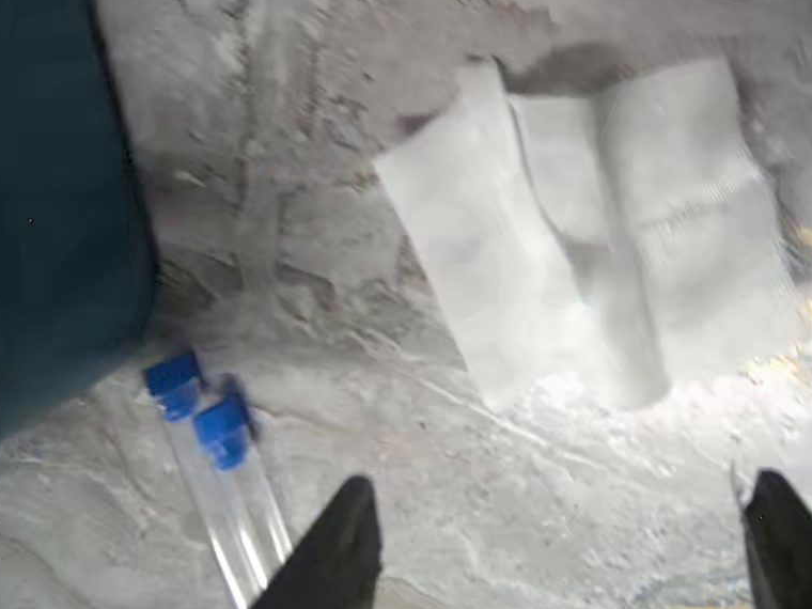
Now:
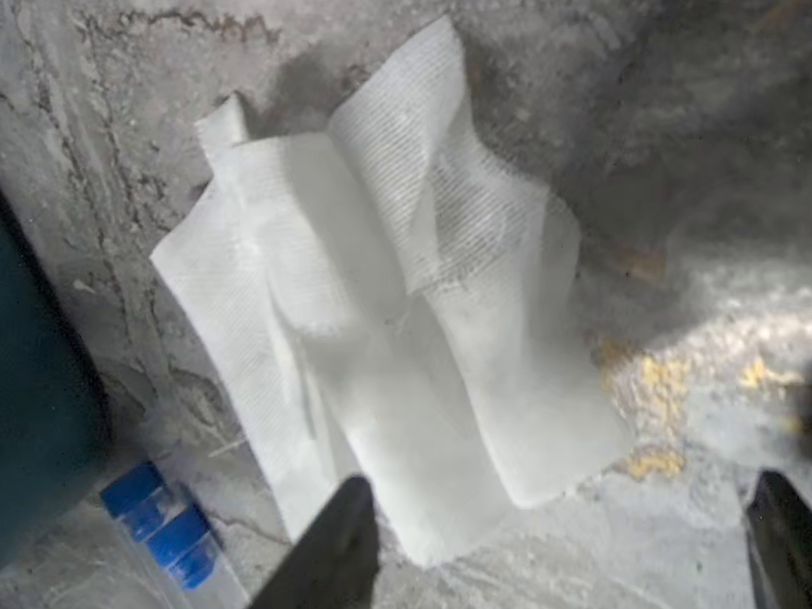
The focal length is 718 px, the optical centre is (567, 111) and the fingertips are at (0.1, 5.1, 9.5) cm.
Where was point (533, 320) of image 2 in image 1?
[724, 260]
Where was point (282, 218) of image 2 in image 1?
[570, 153]
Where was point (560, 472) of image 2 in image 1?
[710, 367]
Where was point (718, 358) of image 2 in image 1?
out of view
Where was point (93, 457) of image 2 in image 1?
[127, 343]
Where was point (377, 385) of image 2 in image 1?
[609, 282]
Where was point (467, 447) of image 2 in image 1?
[650, 341]
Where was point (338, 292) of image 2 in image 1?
[599, 213]
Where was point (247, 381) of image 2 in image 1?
[454, 271]
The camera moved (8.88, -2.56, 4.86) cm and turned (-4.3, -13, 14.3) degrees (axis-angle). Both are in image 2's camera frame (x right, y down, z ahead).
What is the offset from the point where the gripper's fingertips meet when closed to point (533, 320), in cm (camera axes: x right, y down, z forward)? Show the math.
Match in image 1: (724, 260)
Lens distortion: small
Corrected for the turn = (724, 260) rotated by (4.3, 13, -14.3) degrees = (931, 147)
Disparity in x = 931 - 533 = 398 px
Pixels from centre = 931 - 567 = 364 px
Depth = (focal length × move right - pixels from centre × move ahead) / disparity = (718 × 8.88 - 364 × 4.86) / 398 = (6375.84 - 1769.04) / 398 = 4606.8 / 398 = 11.6 cm
Right of the camera ≈ -0.5 cm
Down from the camera ≈ 3.1 cm
From the fingertips = (right, down, depth) - fingertips = (-0.5, 3.1, 11.6) - (0.1, 5.1, 9.5) = (-0.6, -2.0, 2.1) cm
Between the fingers? no
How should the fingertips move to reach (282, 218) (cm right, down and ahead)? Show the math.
Match in image 1: (570, 153)
Lens distortion: small
Corrected for the turn = (570, 153) rotated by (4.3, 13, -14.3) degrees = (738, 77)
Disparity in x = 738 - 282 = 456 px
Pixels from centre = 738 - 567 = 171 px
Depth = (focal length × move right - pixels from centre × move ahead) / disparity = (718 × 8.88 - 171 × 4.86) / 456 = (6375.84 - 831.06) / 456 = 5544.78 / 456 = 12.2 cm
Right of the camera = (x - centre x) × depth / focal length = (282 - 567) × 12.2 / 718 = -4.8 cm
Down from the camera = (y - centre y) × depth / focal length = (218 - 111) × 12.2 / 718 = 1.8 cm
From the fingertips = (right, down, depth) - fingertips = (-4.8, 1.8, 12.2) - (0.1, 5.1, 9.5) = (-4.9, -3.3, 2.7) cm
Between the fingers? no
